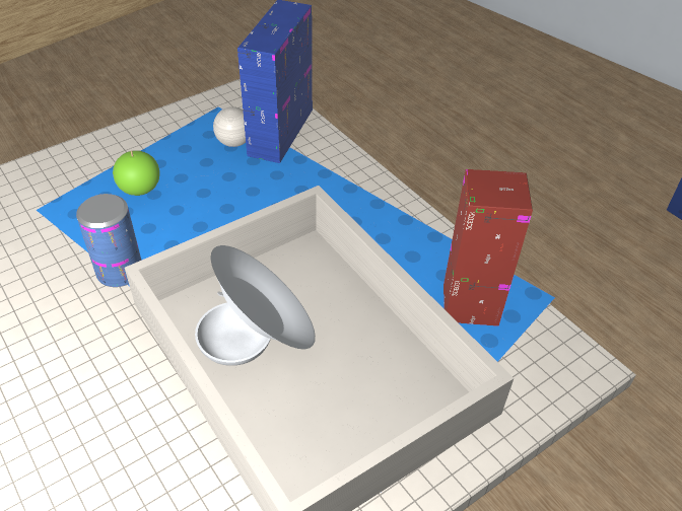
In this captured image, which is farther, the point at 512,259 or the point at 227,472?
the point at 512,259

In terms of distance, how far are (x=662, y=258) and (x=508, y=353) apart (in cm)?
161.3

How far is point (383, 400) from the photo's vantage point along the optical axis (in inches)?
33.89

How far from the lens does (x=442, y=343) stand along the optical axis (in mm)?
879

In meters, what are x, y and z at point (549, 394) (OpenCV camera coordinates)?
(0.255, 0.171, 0.878)

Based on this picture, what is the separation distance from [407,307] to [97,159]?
60.4 centimetres

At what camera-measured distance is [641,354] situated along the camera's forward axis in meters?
2.038

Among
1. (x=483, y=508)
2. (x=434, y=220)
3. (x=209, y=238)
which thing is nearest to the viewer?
(x=209, y=238)

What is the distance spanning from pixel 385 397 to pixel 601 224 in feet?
5.820

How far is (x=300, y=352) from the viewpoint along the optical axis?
908 millimetres

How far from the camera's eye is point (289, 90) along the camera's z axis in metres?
1.140

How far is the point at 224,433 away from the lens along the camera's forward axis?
769 mm

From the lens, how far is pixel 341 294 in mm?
978

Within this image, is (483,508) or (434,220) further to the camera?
(483,508)

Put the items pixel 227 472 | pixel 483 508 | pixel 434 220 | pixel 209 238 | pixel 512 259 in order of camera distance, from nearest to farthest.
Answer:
pixel 227 472 → pixel 512 259 → pixel 209 238 → pixel 434 220 → pixel 483 508

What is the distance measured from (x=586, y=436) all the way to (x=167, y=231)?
4.237 ft

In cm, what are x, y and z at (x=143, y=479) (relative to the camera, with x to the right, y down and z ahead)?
(-22.1, 25.0, 78.4)

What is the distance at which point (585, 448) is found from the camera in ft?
5.987

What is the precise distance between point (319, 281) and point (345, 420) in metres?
0.224

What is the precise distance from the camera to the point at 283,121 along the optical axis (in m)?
1.147

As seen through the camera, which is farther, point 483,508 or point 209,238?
point 483,508

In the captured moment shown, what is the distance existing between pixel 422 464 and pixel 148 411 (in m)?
0.330

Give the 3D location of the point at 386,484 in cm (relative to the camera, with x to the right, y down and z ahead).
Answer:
(4.9, 25.0, 77.6)
